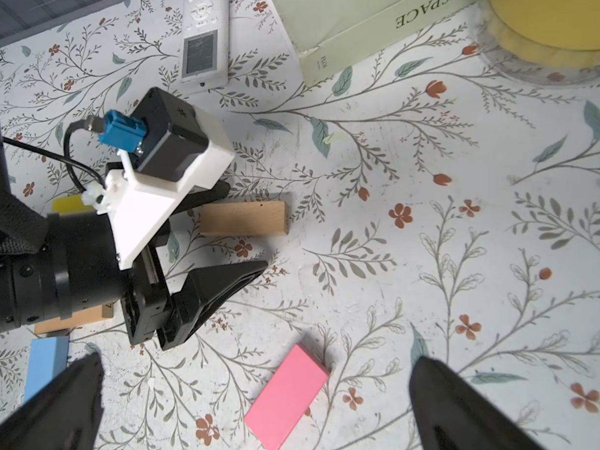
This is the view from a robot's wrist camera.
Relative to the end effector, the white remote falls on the left.
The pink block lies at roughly 223 millimetres from the camera.
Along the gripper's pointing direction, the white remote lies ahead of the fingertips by 325 millimetres.
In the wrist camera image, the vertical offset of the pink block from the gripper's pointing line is 129 millimetres down.
